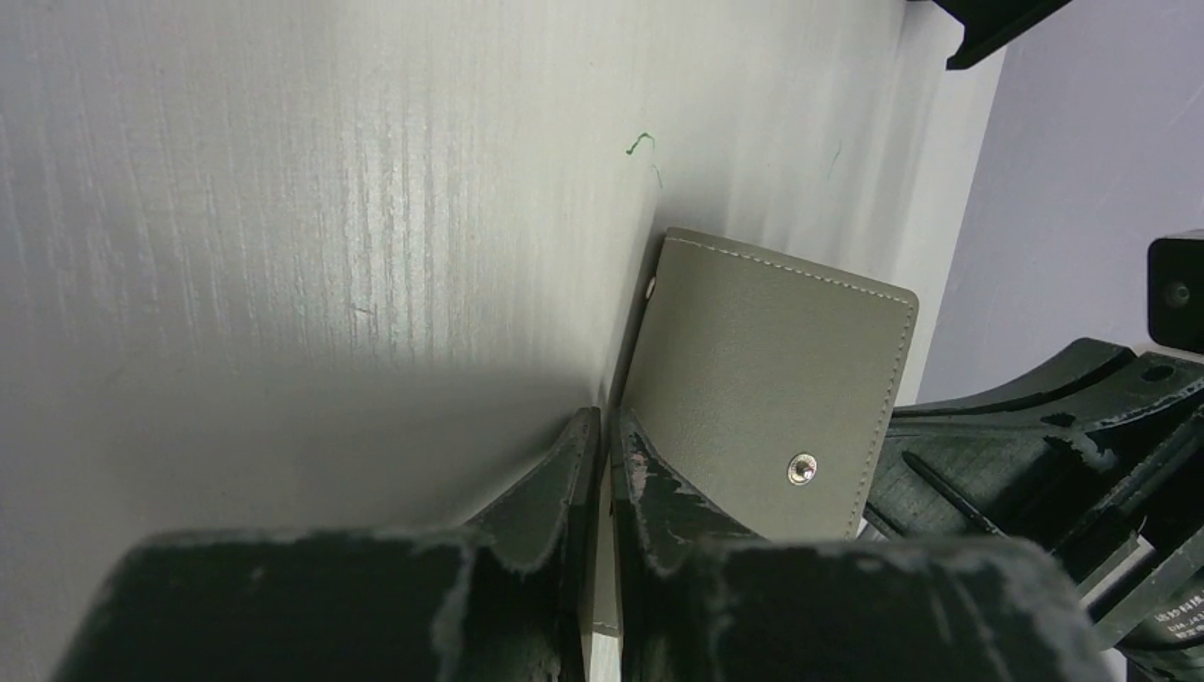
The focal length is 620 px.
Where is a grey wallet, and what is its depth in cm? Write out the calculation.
Pixel: (775, 334)
Endpoints: (633, 356), (885, 426)
Span in pixels = √((885 − 633)² + (426 − 356)²) = 262 px
Actual span ≈ 6.8 cm
Distance from the camera = focal length × actual span ÷ span in pixels = 620 × 6.8 ÷ 262 = 16.1 cm
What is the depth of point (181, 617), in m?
0.03
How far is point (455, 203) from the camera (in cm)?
10.3
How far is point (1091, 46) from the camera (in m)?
0.51
